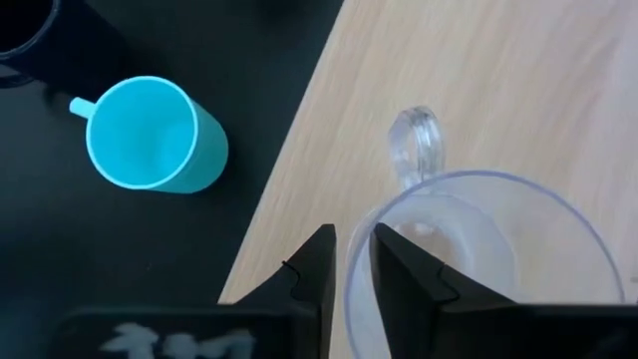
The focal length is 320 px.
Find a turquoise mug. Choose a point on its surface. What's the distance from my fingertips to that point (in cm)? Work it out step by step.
Where the fingertips would meet: at (352, 235), depth ≈ 10.9 cm
Turquoise mug: at (156, 138), depth ≈ 30.8 cm
Forward = object depth - fingertip depth = 30.8 - 10.9 = 19.9 cm
Right of the fingertips ≈ -17.0 cm
Down from the fingertips ≈ -5.9 cm
Distance = √(forward² + right² + down²) = √(19.9² + (-17.0)² + (-5.9)²) = 26.8 cm
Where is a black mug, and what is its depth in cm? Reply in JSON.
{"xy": [63, 46], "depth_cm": 27.6}
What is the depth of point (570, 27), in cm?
18.5
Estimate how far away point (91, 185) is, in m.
0.328
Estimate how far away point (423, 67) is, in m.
0.188
